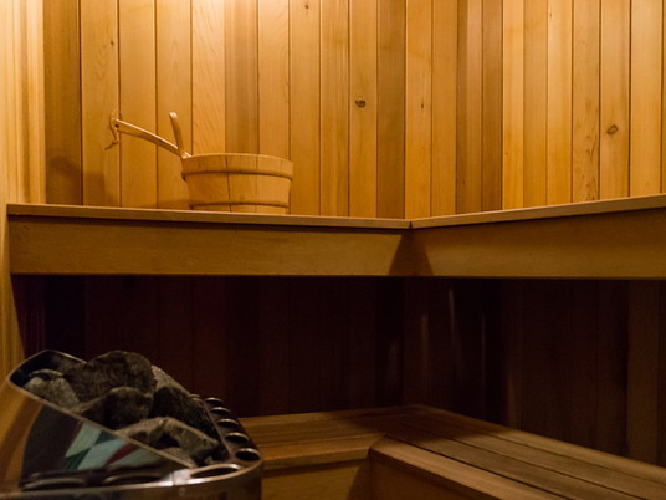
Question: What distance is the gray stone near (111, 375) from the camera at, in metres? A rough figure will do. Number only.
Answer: 1.5

